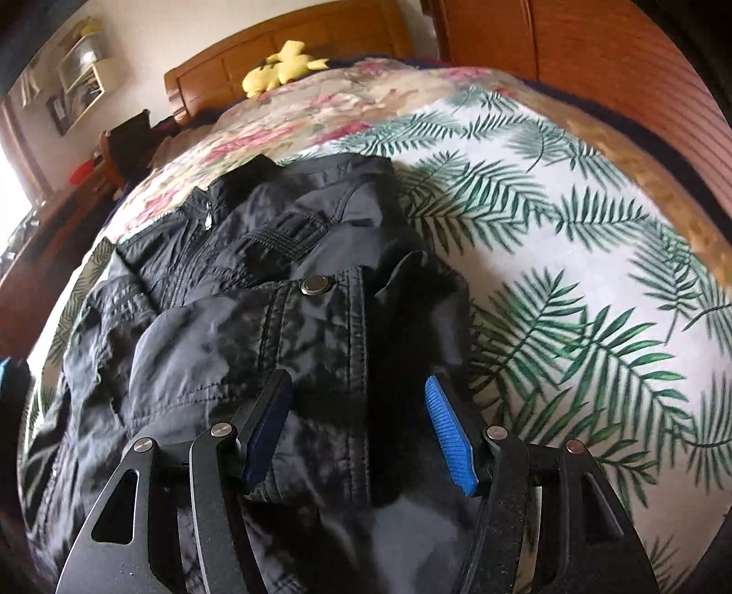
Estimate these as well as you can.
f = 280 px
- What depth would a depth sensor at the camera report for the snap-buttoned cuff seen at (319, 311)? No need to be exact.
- 13 centimeters.
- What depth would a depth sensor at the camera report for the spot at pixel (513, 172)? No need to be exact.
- 24 centimeters.
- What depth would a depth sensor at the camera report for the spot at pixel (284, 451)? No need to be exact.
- 10 centimeters.
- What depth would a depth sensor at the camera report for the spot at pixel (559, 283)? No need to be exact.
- 16 centimeters.
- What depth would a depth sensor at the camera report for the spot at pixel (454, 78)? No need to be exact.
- 45 centimeters.
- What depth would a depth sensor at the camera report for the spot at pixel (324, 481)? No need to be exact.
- 10 centimeters.
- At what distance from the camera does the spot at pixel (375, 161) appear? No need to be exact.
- 29 centimeters.
